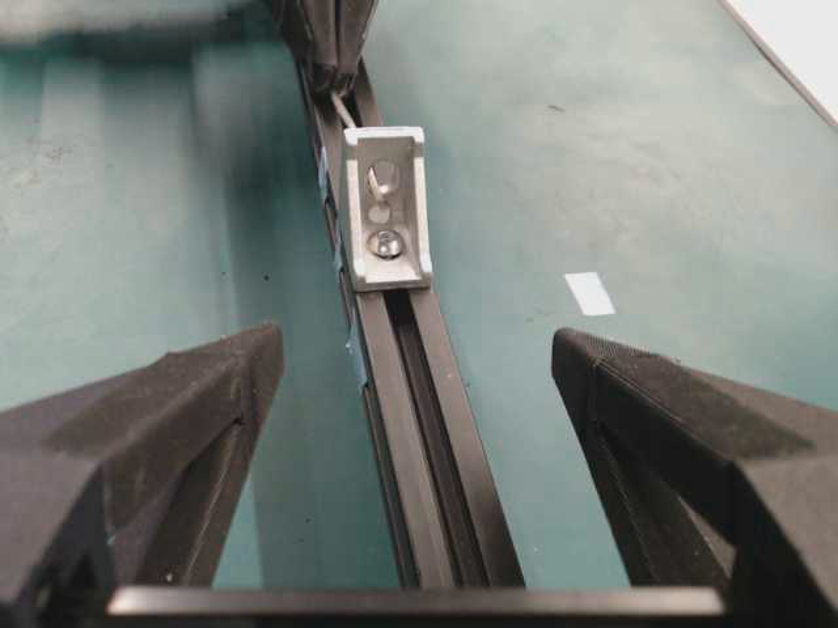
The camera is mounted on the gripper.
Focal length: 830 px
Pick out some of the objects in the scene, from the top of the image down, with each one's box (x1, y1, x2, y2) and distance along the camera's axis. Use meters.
1. black aluminum rail: [300, 64, 524, 587]; 0.157 m
2. silver metal bracket: [339, 127, 432, 292]; 0.206 m
3. metal screw: [368, 229, 403, 260]; 0.203 m
4. white paper piece: [564, 272, 615, 317]; 0.254 m
5. blue tape: [346, 317, 368, 391]; 0.202 m

